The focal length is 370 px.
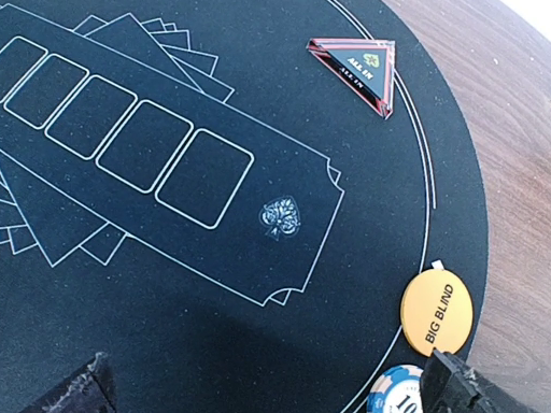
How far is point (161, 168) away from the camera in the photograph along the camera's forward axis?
6.74 inches

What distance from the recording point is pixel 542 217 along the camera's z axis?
233mm

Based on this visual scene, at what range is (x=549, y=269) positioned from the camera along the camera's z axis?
0.218 meters

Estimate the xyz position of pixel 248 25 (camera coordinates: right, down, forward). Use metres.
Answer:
(-0.018, -0.118, 0.217)

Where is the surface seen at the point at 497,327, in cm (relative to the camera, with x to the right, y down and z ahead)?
(13.7, 7.6, 19.0)

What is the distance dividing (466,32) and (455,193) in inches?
7.51

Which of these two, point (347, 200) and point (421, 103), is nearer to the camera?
point (347, 200)

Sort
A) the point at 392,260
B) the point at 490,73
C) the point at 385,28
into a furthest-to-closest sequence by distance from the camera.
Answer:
the point at 490,73
the point at 385,28
the point at 392,260

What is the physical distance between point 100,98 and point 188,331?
12.8cm

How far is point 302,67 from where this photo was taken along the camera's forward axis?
215 millimetres

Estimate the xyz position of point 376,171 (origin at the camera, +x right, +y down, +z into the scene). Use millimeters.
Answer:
(57, -19, 201)

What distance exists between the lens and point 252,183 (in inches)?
7.10

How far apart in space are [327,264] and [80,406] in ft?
0.420

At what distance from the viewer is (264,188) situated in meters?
0.181

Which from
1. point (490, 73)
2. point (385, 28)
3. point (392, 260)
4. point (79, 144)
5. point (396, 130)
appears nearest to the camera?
point (79, 144)

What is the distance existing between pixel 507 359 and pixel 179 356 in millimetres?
193

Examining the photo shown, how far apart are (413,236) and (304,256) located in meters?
0.066

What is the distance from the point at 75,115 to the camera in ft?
0.551

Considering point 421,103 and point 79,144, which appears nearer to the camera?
point 79,144

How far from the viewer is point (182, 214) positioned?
0.166 metres

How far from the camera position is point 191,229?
165mm

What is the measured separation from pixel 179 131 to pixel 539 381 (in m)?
0.279
